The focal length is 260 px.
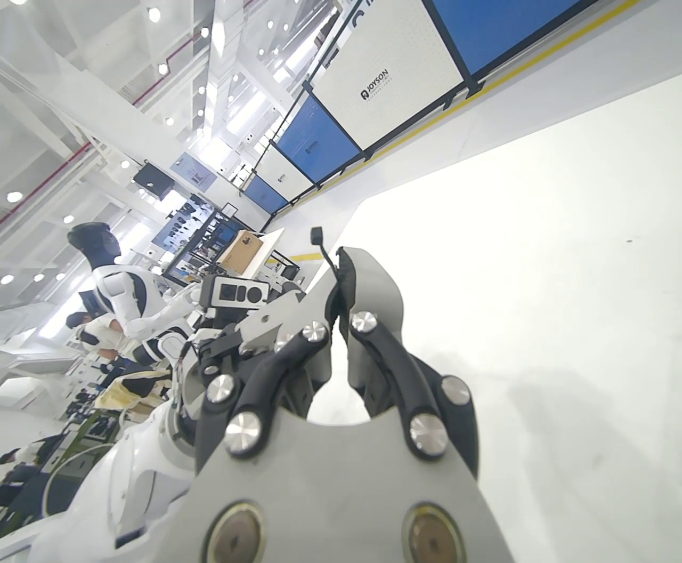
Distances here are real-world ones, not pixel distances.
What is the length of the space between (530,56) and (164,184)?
17.747 feet

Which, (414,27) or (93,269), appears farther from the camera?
(414,27)

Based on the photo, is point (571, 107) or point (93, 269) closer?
point (571, 107)

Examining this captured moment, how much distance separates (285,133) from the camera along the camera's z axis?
3.265m

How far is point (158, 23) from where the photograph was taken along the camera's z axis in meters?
3.694

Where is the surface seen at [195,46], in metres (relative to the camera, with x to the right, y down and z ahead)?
(-2.649, -3.940, 4.186)

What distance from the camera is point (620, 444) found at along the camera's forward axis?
15.4 centimetres

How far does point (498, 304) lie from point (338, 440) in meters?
0.263

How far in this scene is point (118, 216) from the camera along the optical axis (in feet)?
14.628

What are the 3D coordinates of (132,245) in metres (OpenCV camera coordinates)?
(-4.058, -0.457, 4.502)

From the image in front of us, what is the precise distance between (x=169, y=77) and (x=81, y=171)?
2.249 meters

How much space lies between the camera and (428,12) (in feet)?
5.528

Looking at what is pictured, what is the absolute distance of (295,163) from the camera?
12.074 ft

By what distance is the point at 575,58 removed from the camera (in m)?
1.307

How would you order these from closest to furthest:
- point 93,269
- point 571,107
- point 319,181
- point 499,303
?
point 499,303 → point 571,107 → point 93,269 → point 319,181

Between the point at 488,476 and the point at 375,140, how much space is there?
300.4 centimetres

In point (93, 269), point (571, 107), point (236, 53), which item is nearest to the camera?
point (571, 107)

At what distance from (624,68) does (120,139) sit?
19.239ft

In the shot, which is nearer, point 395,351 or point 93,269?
point 395,351

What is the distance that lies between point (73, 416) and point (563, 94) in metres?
6.060

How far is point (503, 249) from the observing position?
29.6cm

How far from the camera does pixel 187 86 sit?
4.414 metres

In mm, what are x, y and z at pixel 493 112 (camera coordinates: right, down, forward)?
(980, -1036, 1590)
